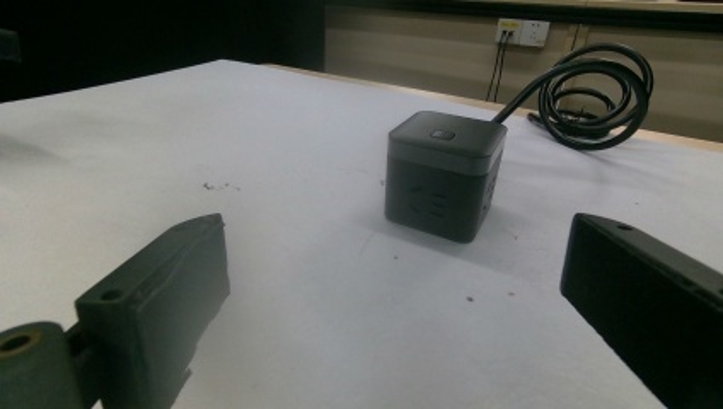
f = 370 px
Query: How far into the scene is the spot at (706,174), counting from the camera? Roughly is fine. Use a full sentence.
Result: The distance from the camera to the spot at (706,174) is 30 cm.
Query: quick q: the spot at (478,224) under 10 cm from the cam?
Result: No
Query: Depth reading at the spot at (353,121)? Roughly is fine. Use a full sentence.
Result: Looking through the camera, the spot at (353,121) is about 39 cm away.
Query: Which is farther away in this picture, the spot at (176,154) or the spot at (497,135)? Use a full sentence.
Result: Looking at the spot at (176,154) and the spot at (497,135), the one further back is the spot at (176,154).
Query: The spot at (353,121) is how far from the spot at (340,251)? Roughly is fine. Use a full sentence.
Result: The spot at (340,251) and the spot at (353,121) sit about 21 cm from each other.
